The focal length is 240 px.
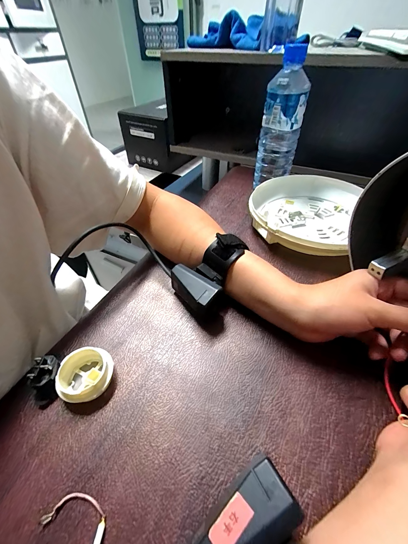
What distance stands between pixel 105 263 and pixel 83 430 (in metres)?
0.815

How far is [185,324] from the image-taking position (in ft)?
0.870

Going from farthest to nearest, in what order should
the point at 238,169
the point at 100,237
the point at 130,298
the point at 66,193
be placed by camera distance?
the point at 238,169 > the point at 100,237 > the point at 130,298 > the point at 66,193

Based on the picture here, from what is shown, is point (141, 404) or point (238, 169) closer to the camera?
point (141, 404)

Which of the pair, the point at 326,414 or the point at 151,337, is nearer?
the point at 326,414

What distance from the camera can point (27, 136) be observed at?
0.679 feet

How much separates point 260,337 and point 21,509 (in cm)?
22.8

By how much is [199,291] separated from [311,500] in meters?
0.181

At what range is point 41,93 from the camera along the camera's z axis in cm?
21.6

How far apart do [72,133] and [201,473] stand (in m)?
0.324

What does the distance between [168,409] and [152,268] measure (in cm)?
17.8

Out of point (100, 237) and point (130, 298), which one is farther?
point (100, 237)

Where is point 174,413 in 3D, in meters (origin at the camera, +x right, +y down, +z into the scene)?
(-0.026, 0.123, 0.204)

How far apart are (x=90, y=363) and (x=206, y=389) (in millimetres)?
116

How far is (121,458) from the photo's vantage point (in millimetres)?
183

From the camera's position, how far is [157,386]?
0.721ft

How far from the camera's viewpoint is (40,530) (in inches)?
6.16

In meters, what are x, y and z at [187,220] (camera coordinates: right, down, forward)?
(-0.021, -0.064, 0.295)

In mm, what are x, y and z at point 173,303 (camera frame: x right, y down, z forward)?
(-37, 38, 287)

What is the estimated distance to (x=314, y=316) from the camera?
0.210 metres

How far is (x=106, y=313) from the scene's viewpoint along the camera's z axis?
277 millimetres

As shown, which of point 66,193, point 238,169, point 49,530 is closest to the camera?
point 49,530

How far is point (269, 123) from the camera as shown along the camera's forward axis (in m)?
0.394
